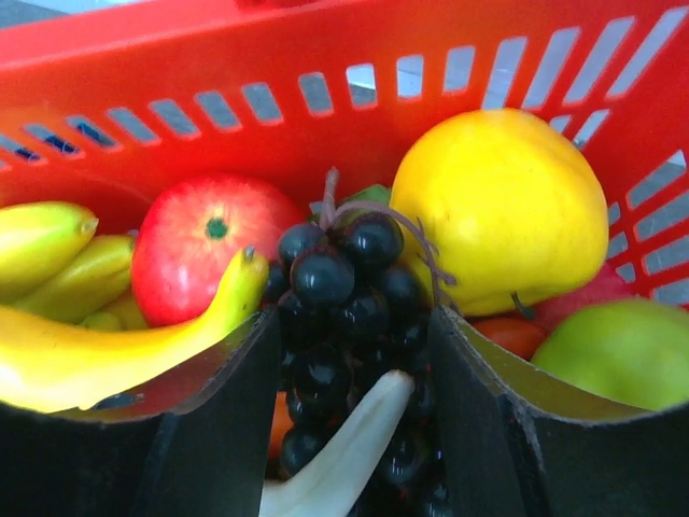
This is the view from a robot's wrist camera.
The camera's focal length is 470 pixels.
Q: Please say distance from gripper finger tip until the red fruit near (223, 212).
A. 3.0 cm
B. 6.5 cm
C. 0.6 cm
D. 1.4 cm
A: B
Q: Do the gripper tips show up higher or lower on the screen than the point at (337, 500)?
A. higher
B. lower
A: A
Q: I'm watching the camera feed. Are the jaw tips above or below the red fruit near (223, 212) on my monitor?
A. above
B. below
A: B
